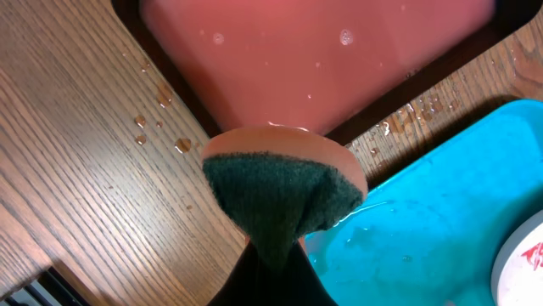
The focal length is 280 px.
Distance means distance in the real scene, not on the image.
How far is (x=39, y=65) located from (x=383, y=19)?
279 millimetres

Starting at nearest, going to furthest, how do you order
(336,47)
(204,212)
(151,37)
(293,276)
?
1. (293,276)
2. (151,37)
3. (336,47)
4. (204,212)

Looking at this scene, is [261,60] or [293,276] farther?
[261,60]

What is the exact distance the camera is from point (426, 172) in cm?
26.5

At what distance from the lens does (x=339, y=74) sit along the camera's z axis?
233mm

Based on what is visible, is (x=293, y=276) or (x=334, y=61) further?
(x=334, y=61)

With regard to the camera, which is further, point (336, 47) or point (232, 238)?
point (232, 238)

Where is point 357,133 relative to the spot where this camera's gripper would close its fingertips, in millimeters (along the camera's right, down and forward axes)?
(69, -50, 125)

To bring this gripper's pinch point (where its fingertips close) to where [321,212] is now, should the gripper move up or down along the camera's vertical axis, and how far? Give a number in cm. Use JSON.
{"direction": "up", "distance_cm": 1.7}

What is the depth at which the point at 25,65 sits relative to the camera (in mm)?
214

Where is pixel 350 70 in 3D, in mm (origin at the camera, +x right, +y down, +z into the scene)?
(66, -70, 233)

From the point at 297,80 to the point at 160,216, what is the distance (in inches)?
6.76

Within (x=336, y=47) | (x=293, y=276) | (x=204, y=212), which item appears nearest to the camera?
(x=293, y=276)

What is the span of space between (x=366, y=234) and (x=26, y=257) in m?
0.316

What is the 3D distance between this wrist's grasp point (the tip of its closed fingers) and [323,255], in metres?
0.198

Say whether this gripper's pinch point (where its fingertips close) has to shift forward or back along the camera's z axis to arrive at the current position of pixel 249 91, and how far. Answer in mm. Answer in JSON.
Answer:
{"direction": "forward", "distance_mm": 132}

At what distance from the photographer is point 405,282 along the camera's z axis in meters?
0.289

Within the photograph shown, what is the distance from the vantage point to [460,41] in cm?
23.7

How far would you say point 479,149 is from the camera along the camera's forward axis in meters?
0.266

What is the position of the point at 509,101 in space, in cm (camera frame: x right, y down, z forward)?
(22.8, -5.0, 26.2)

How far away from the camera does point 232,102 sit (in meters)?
0.228

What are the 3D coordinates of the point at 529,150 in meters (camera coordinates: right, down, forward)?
(0.254, -0.004, 0.270)

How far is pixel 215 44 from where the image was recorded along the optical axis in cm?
21.7

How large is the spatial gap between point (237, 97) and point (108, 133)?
113 mm

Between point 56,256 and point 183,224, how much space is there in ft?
0.387

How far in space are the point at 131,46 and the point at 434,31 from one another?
253 millimetres

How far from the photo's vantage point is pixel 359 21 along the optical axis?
0.738ft
